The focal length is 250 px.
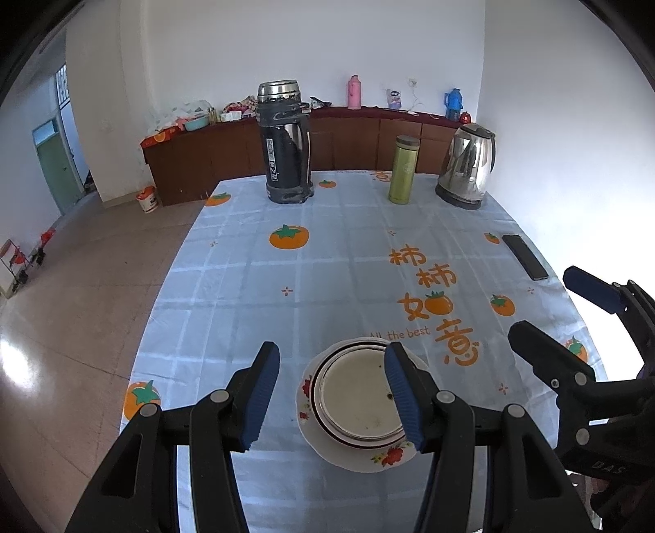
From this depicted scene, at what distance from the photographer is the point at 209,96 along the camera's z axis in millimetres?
1882

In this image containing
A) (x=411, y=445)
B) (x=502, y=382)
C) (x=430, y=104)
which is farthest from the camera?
(x=430, y=104)

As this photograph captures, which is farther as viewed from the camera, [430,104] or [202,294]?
[430,104]

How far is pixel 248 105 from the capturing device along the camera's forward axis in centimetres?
193.9

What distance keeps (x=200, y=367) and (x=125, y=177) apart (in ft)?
12.008

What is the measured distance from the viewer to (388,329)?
39.3 cm

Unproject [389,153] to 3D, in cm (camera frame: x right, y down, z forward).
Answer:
(56.5, -121.2, 211.4)

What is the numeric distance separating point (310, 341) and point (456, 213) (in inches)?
21.45

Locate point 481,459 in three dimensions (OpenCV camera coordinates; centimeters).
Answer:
(20.9, 24.5, 23.7)

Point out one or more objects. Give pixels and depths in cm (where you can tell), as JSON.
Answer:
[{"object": "bowl", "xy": [362, 400]}, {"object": "green flask", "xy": [403, 170], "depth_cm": 58.3}, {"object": "floral plate", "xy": [348, 449]}]

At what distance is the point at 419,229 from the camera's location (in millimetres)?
572

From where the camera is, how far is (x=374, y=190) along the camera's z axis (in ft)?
2.319

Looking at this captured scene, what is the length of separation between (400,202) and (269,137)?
0.385 metres

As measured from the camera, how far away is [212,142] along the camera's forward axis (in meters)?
1.944

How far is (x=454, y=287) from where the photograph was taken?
1.468 feet

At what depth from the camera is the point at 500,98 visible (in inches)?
58.63

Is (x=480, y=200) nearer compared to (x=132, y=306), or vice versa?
(x=480, y=200)

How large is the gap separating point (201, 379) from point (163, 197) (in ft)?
9.367
